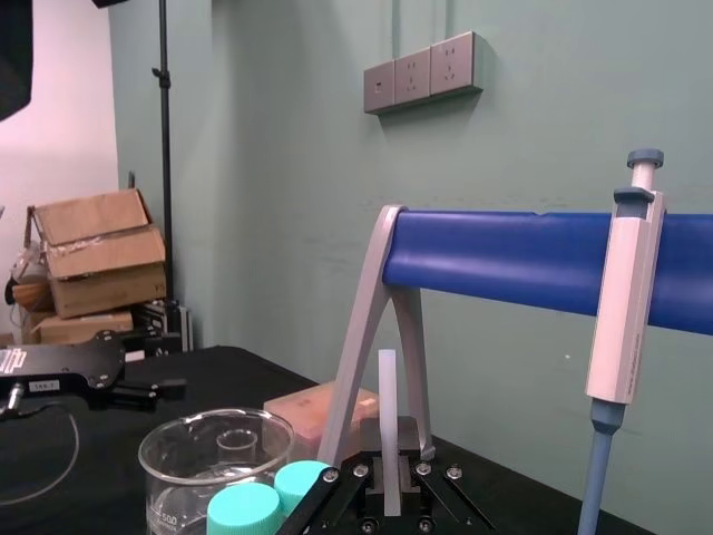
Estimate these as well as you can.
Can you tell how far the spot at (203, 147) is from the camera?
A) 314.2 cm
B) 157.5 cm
B
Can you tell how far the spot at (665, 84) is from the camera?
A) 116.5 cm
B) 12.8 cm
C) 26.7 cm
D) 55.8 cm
D
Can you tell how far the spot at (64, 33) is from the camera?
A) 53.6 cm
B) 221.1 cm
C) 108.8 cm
B
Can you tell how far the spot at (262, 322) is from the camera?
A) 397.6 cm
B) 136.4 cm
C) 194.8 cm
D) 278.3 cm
B
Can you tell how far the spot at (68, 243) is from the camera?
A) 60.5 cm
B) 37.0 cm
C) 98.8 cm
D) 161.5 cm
D
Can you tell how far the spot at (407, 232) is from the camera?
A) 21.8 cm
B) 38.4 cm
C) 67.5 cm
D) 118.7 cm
B
